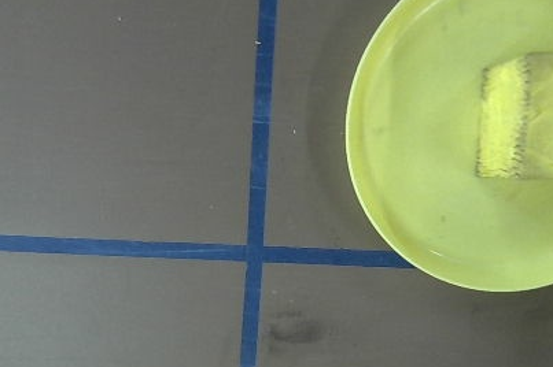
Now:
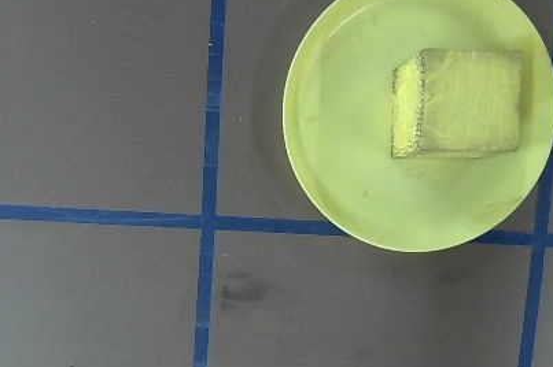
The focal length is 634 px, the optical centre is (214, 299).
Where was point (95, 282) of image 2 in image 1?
[125, 322]
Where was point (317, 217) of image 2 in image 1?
[384, 247]
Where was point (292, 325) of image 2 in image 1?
out of view
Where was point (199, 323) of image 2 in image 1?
out of view
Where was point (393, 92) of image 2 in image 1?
[481, 97]
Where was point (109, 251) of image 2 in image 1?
[140, 287]
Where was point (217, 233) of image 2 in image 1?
[265, 266]
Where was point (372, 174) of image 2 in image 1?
[452, 196]
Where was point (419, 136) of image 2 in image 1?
[518, 161]
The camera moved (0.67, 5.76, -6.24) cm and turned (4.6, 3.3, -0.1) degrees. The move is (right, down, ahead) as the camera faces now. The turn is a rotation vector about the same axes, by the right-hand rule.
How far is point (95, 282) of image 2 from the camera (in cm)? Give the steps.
Same point in image 1: (125, 322)
Lens distortion: small
With the camera's turn undone = (125, 322) rotated by (-4.6, -3.3, 0.1) degrees = (87, 374)
Parallax in y = 374 - 282 = 92 px
Pixels from centre = 374 - 299 = 75 px
Depth = (focal length × move down - pixels from centre × move ahead) / parallax = (634 × 5.76 - 75 × (-6.24)) / 92 = (3651.84 - (-468)) / 92 = 4119.84 / 92 = 44.8 cm
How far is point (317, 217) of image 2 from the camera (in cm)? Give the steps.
Same point in image 1: (384, 247)
Lens distortion: small
With the camera's turn undone = (384, 247) rotated by (-4.6, -3.3, 0.1) degrees = (345, 299)
Parallax in y = 299 - 217 = 82 px
Pixels from centre = 299 - 299 = 0 px
Depth = (focal length × move down - pixels from centre × move ahead) / parallax = (634 × 5.76 - 0 × (-6.24)) / 82 = (3651.84 - 0) / 82 = 3651.84 / 82 = 44.5 cm
